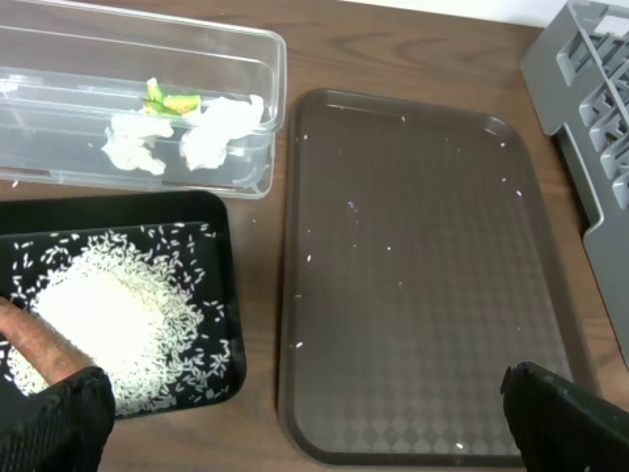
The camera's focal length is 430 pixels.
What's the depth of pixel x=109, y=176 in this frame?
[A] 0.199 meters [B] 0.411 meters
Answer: [B]
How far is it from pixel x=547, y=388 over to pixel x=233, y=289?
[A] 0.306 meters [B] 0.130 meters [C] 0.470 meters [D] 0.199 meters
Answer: [A]
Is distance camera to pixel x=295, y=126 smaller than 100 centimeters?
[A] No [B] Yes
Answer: [B]
